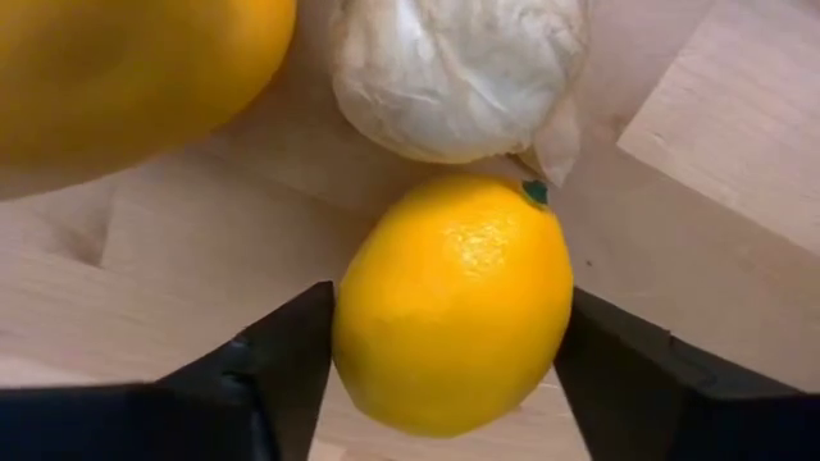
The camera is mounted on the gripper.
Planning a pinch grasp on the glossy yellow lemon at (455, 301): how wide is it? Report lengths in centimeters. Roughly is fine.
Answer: About 5cm.
